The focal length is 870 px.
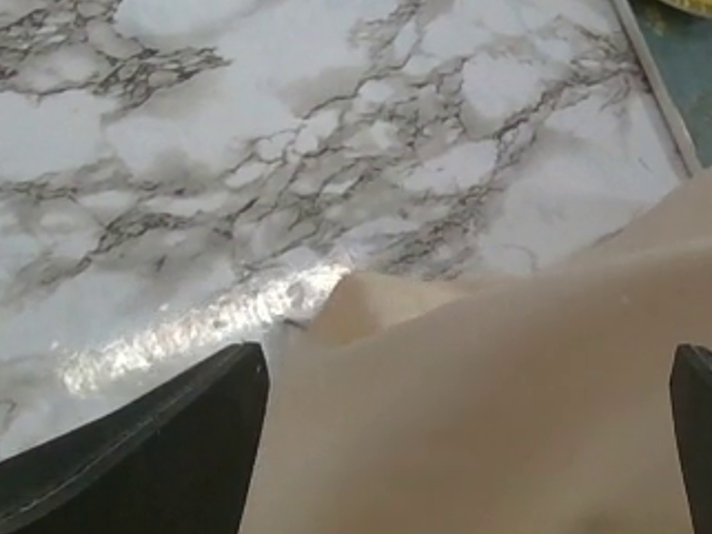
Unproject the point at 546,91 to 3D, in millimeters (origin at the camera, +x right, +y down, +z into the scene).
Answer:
(123, -114, 550)

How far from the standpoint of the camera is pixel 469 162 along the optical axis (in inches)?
19.86

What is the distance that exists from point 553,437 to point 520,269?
0.973 feet

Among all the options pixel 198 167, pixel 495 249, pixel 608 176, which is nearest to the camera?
pixel 198 167

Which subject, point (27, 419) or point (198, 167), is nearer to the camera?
point (27, 419)

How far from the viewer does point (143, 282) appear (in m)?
0.404

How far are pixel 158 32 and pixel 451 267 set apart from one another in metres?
0.190

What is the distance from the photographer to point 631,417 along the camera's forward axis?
0.638 feet

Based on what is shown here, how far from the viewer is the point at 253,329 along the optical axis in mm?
419

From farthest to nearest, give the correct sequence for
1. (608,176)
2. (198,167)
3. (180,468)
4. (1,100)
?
(608,176), (198,167), (1,100), (180,468)

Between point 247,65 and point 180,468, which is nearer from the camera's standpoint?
point 180,468

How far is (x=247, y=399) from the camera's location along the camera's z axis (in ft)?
0.472

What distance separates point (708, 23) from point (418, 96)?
0.960 feet

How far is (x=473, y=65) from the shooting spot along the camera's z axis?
528 mm

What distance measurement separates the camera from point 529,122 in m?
0.536

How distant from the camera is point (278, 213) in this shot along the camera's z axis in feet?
1.449

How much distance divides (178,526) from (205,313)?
299 millimetres

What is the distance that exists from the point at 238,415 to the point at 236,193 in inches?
11.92

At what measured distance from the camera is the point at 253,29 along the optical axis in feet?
1.528

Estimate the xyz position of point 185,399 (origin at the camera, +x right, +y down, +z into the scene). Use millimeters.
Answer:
(-22, 18, 120)

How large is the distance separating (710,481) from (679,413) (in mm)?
22

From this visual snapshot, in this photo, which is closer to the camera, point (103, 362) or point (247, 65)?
point (103, 362)

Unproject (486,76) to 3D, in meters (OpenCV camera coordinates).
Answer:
(0.081, -0.118, 0.530)
